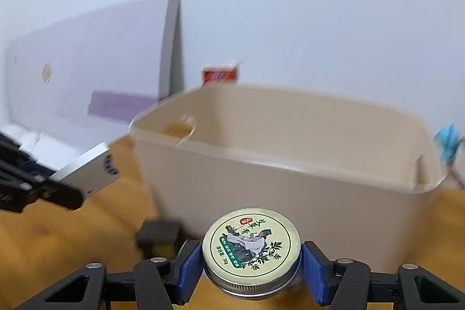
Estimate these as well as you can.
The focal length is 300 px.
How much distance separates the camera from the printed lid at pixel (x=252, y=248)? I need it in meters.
0.124 m

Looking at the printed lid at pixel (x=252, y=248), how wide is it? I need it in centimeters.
4.1 cm

